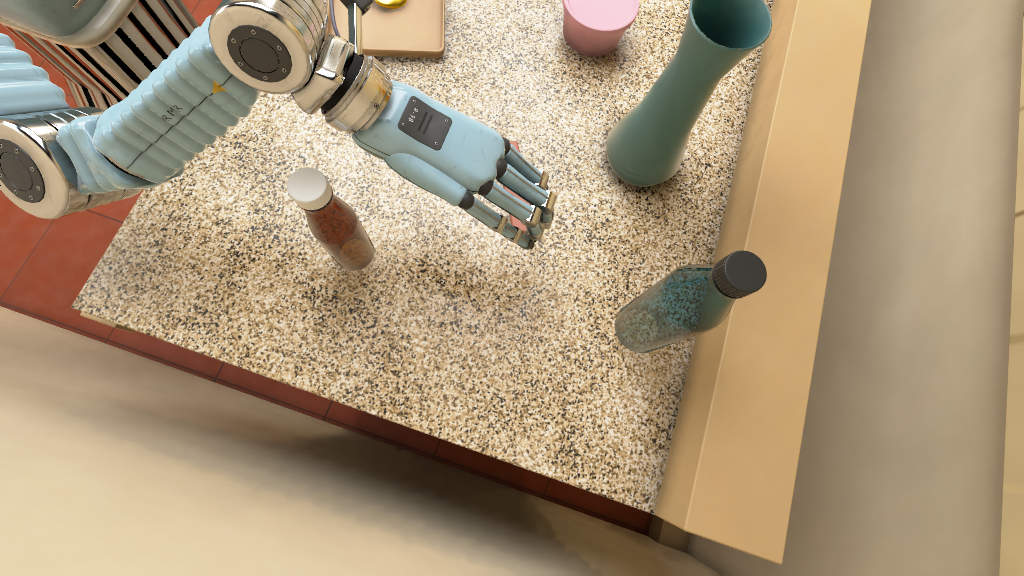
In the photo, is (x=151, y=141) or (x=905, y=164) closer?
(x=151, y=141)

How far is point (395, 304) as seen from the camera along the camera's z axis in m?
0.577

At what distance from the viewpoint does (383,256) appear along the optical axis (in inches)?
23.28

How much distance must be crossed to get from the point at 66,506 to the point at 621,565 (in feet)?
2.452

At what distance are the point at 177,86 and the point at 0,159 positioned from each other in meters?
0.222

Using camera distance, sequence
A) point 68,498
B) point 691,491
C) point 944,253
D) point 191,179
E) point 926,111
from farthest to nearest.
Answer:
point 926,111 > point 944,253 > point 191,179 > point 691,491 > point 68,498

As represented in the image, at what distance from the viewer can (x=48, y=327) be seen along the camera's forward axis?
1.271 m

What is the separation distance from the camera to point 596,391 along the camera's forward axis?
22.44 inches

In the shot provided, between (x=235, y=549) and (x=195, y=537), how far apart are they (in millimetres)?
29

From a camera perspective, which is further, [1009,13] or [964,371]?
[1009,13]

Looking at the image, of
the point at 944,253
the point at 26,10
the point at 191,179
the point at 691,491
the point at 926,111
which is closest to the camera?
the point at 691,491

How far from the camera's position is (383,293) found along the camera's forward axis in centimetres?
57.9

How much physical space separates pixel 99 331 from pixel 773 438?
1694 mm

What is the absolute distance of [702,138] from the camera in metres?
0.673

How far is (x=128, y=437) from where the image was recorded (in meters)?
0.536

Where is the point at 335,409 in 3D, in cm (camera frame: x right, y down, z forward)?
(-50.3, 34.6, 137.2)

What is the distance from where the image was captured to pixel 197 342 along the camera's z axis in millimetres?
547

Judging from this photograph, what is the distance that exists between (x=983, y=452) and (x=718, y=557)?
660mm

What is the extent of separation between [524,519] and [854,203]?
0.998 metres

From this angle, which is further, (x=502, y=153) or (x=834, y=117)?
(x=834, y=117)

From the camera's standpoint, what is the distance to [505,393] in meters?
0.561

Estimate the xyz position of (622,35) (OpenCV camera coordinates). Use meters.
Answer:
(0.155, -0.355, 0.677)

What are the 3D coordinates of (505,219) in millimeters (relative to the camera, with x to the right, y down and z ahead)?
(-6, -66, 464)
